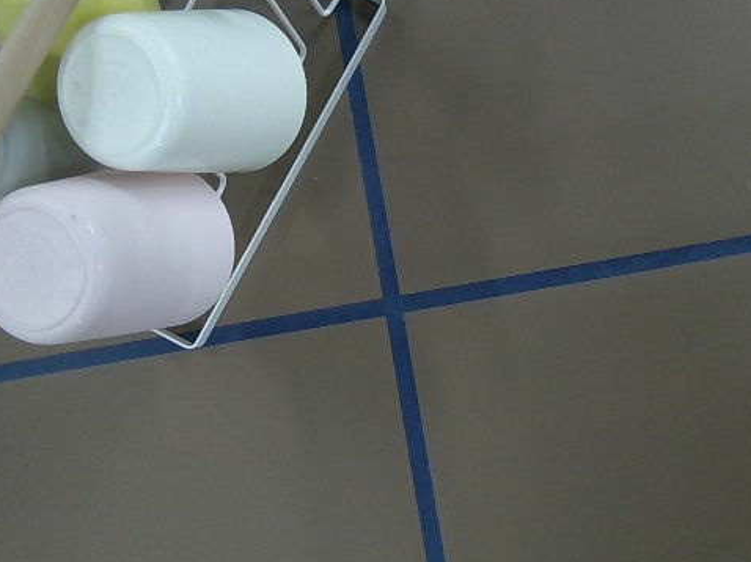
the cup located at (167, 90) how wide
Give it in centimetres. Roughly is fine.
It measures about 6 centimetres.
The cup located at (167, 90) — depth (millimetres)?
The cup located at (167, 90) sits about 263 millimetres away.
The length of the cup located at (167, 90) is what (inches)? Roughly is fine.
Somewhere around 4 inches.
